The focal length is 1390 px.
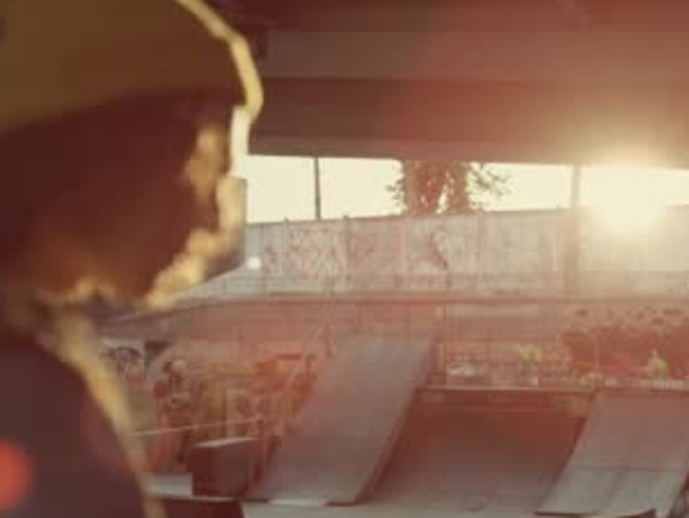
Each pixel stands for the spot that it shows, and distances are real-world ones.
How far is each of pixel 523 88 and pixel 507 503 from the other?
8.77m

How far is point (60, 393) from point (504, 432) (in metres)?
22.7

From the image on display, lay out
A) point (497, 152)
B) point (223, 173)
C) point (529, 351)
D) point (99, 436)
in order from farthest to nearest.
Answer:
1. point (529, 351)
2. point (497, 152)
3. point (223, 173)
4. point (99, 436)

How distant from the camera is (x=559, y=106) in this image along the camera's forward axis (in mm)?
14575

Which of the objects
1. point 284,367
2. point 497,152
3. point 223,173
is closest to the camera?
point 223,173

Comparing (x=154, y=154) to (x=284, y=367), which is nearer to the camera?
(x=154, y=154)

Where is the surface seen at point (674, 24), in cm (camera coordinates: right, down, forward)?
(299, -214, 1252)

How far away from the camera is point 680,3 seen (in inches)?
478

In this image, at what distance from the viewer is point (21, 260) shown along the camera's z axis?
1.44 m

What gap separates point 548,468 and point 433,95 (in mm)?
9479

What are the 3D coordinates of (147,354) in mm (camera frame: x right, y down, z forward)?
(-5594, 2712, 40203)

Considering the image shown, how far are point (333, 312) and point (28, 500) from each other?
44290 mm

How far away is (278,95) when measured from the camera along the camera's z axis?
1572cm

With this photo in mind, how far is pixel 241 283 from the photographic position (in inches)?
1962

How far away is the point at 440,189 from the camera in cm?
6240

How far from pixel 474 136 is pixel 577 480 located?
7.61m

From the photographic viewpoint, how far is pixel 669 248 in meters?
44.1

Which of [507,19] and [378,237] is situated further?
[378,237]

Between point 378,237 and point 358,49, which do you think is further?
point 378,237

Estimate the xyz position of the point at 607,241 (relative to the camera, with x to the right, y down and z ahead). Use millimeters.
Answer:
(8586, -564, 45004)

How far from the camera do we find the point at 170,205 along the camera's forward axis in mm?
1506

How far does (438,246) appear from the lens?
4771cm

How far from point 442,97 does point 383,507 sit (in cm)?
833
